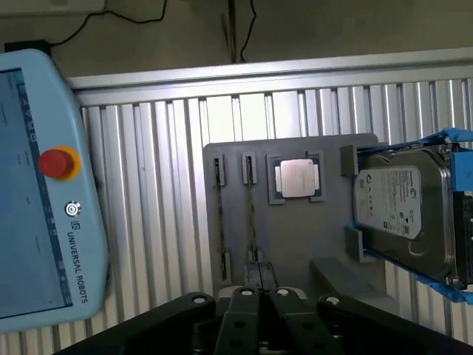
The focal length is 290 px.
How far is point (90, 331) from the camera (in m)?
0.35
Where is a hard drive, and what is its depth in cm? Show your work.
Pixel: (414, 221)
Edges: (413, 146), (413, 271)
Span in the image = 271 - 146 = 125 px
Physical span ≈ 10.1 cm
Depth = focal length · physical span / span in the image = 290 · 10.1 / 125 = 23.4 cm
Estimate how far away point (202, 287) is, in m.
0.35
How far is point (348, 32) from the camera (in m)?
1.16
